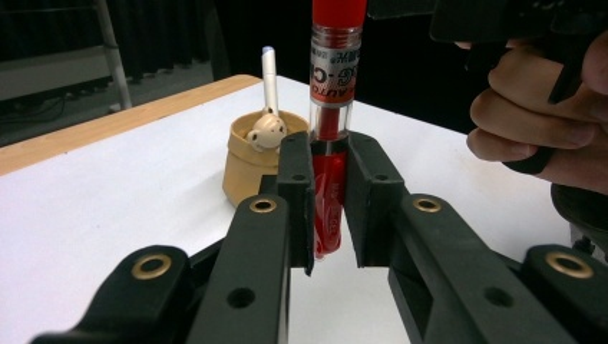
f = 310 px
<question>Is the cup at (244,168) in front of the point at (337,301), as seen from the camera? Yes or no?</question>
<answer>No</answer>
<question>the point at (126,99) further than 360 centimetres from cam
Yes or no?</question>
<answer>No</answer>
